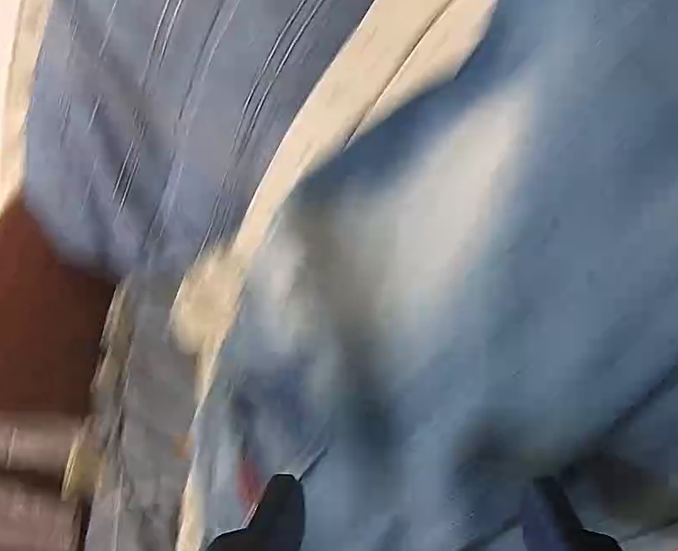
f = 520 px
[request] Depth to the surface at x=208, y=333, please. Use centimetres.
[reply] Roughly 58.5 centimetres
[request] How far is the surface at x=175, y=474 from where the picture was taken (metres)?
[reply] Roughly 0.586 metres
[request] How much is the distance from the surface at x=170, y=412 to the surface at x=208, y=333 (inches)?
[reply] Roughly 5.1 inches
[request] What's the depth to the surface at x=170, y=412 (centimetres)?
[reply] Roughly 62.8 centimetres
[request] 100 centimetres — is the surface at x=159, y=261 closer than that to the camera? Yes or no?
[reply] Yes
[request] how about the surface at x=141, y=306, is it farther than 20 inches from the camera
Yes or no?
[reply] Yes
